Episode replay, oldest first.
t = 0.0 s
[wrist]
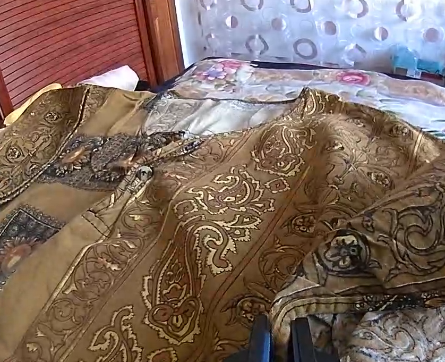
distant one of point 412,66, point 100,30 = point 412,66
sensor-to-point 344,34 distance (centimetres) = 176
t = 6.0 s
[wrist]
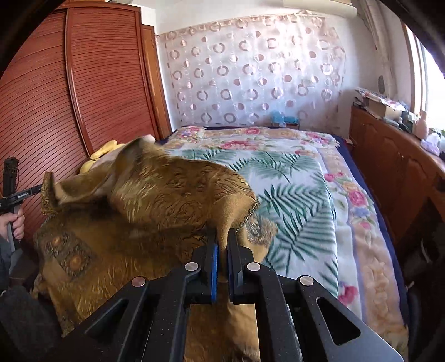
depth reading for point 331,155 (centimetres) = 93
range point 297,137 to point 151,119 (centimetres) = 122
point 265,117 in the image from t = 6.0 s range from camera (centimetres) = 195
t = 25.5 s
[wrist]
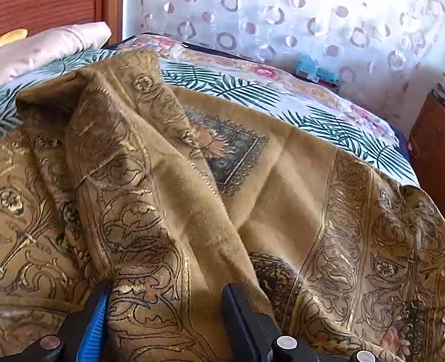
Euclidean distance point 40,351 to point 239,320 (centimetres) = 6
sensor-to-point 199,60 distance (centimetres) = 121
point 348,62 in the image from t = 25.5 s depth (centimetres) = 173
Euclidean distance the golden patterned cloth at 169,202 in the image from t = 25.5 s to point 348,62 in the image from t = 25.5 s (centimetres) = 207
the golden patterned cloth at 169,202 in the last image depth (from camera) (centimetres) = 12
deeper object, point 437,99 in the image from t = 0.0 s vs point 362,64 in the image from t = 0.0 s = point 362,64 in the image from t = 0.0 s
